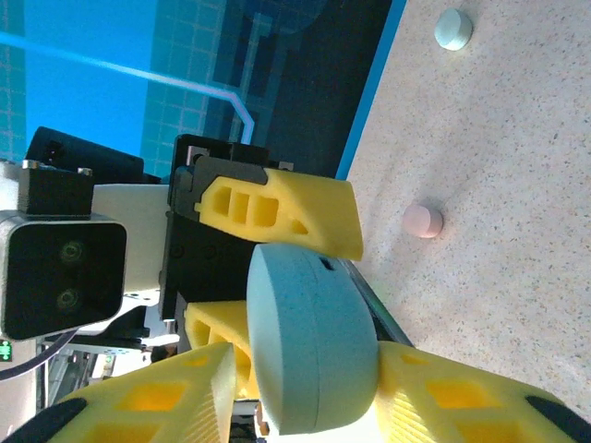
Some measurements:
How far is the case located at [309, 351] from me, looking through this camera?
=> 8cm
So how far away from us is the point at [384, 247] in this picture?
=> 58cm
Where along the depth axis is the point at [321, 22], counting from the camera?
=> 68cm
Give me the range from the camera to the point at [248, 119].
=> 73cm
